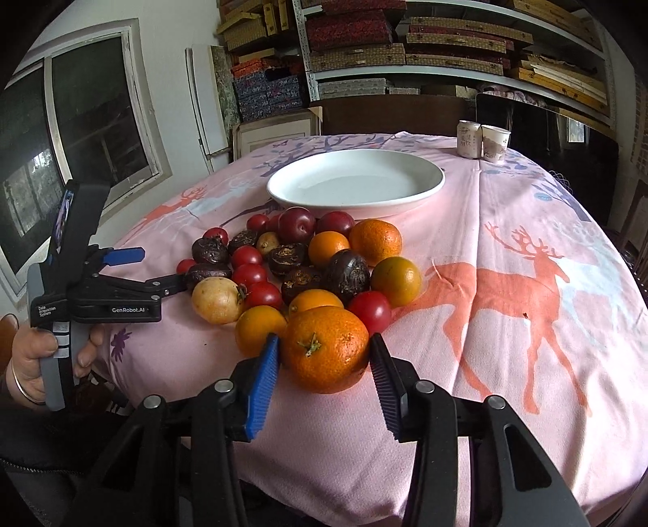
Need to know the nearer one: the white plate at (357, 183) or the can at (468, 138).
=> white plate
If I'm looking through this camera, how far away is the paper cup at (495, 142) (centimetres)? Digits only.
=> 40.4
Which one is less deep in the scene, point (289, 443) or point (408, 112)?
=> point (289, 443)
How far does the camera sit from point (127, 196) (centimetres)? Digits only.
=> 100.5
